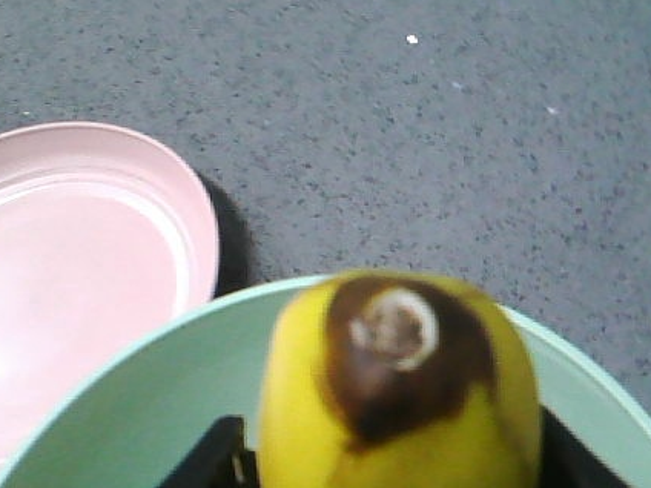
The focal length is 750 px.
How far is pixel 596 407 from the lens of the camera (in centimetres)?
19.4

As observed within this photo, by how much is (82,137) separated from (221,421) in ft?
1.038

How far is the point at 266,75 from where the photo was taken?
43.3 cm

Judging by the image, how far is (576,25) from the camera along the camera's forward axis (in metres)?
0.412

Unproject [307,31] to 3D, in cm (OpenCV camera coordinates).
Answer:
(-1.0, -12.5, 44.9)

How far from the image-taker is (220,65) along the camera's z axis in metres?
0.445

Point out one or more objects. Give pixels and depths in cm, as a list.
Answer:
- banana [403, 441]: 8.3 cm
- green bowl [83, 471]: 23.2 cm

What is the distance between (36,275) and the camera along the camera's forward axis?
0.377 metres

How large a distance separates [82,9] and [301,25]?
0.491 feet

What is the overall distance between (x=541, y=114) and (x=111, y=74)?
250 millimetres

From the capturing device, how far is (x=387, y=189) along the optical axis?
37.0 cm

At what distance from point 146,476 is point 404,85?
25.0cm

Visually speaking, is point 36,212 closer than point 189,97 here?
Yes

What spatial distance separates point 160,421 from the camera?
244 millimetres

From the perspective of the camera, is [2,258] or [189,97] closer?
[2,258]

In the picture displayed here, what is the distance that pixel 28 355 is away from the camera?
35.2 cm

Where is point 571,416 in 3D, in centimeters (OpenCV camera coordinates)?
(6.6, 4.7, 20.0)

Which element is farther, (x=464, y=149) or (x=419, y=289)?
(x=464, y=149)
